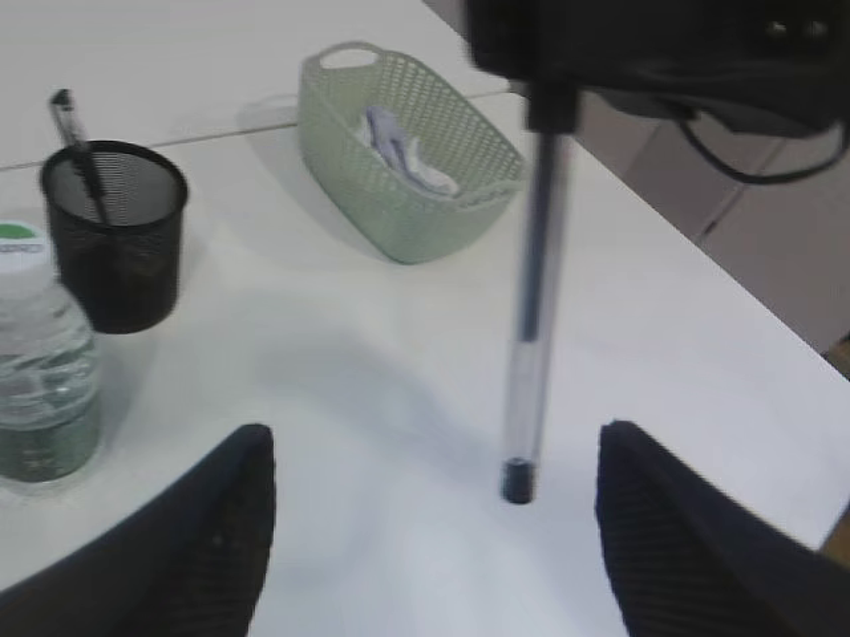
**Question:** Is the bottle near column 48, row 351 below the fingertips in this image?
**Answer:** No

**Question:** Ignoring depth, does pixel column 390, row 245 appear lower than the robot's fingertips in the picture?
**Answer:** No

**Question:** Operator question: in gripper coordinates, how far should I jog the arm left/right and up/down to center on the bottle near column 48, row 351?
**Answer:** Left by 17.1 cm and down by 5.4 cm

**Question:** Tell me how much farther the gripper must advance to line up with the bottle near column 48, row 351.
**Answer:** ~16.2 cm

